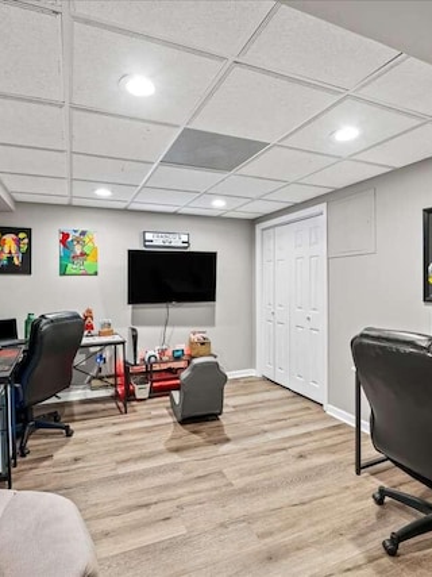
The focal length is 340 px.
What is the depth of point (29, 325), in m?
3.922
